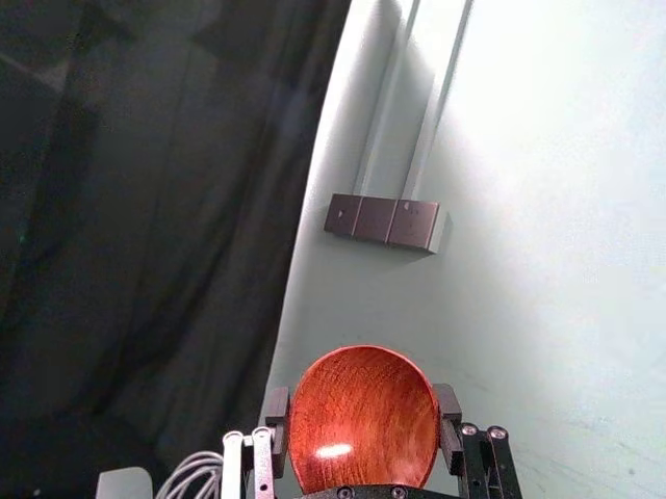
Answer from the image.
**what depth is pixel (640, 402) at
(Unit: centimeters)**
52.0 centimeters

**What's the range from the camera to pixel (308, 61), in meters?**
0.914 meters

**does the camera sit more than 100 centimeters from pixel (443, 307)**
No

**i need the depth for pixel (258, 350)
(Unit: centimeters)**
87.4 centimeters

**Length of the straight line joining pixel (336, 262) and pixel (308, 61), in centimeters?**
45.4 centimeters

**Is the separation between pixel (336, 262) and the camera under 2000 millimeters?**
Yes

